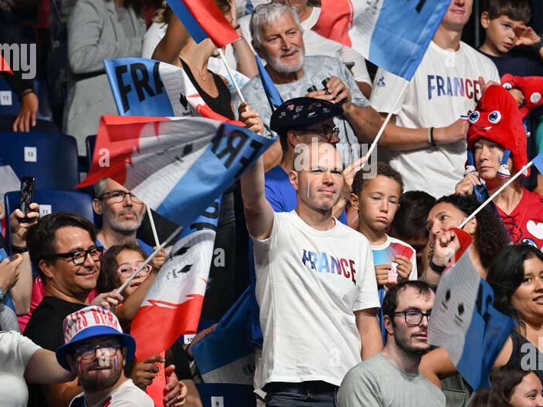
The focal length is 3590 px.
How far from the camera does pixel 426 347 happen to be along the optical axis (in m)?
13.4

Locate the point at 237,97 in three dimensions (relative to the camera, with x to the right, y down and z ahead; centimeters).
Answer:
(-15, -48, 1618)

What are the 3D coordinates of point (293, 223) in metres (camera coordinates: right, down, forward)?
(0.08, 0.08, 14.00)

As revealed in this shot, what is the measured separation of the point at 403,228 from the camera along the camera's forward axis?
1605 centimetres

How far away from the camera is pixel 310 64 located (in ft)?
54.2

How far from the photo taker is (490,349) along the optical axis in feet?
41.4

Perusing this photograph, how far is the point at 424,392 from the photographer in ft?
43.7

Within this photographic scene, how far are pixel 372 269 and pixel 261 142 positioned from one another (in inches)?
49.5

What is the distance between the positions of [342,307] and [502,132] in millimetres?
2363

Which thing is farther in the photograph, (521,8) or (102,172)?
(521,8)

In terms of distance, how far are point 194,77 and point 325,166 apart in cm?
226

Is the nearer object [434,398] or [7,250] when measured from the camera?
[434,398]

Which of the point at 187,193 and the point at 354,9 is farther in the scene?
the point at 354,9

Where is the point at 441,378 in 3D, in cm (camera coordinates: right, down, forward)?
(67, 69, 1412)

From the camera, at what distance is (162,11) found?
1724 cm

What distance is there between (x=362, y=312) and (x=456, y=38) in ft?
12.3

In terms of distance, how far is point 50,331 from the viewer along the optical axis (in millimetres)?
13729

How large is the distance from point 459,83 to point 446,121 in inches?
8.2

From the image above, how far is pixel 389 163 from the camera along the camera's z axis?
17.2 meters

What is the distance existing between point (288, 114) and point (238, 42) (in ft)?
5.05

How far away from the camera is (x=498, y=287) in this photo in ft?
47.0
